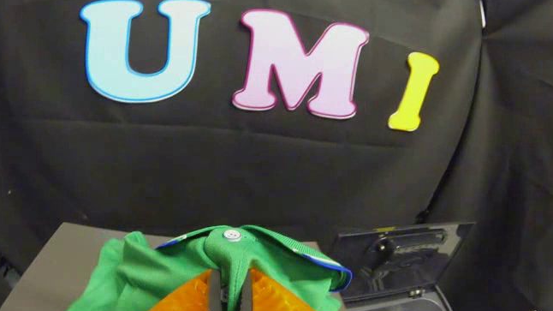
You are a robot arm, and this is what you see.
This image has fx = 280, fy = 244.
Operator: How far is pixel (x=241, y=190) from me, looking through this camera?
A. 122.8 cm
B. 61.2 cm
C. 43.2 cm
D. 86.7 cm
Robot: D
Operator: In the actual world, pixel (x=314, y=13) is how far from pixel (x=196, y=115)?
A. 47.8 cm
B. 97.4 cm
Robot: A
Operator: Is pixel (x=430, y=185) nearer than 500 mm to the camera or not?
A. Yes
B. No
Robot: B
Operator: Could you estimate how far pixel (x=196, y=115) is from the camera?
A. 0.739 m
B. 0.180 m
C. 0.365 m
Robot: A
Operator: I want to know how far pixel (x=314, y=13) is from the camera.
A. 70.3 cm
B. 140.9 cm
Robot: A
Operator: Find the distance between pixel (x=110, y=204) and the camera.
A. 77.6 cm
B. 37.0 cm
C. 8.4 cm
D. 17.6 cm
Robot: A
